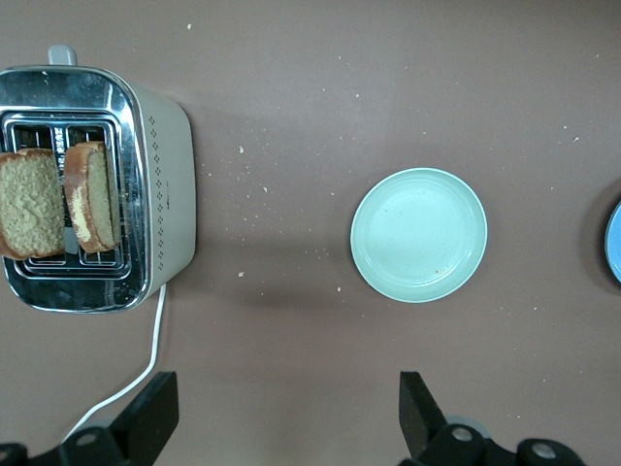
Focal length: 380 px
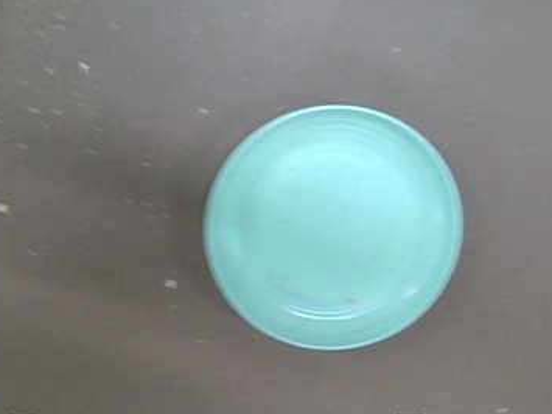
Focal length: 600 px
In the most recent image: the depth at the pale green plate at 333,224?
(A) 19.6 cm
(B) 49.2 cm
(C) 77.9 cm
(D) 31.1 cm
B
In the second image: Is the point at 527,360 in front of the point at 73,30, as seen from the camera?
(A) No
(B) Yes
A
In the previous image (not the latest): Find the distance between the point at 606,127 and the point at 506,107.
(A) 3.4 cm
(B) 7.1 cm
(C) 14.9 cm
C
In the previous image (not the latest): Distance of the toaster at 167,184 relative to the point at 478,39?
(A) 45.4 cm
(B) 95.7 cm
A
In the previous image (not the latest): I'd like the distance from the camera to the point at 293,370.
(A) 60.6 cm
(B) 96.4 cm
A
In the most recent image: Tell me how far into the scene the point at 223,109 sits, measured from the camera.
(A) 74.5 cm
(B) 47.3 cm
B
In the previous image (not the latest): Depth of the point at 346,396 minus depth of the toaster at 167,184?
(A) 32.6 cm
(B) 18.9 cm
B
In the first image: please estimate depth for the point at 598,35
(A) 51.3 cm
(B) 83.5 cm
A
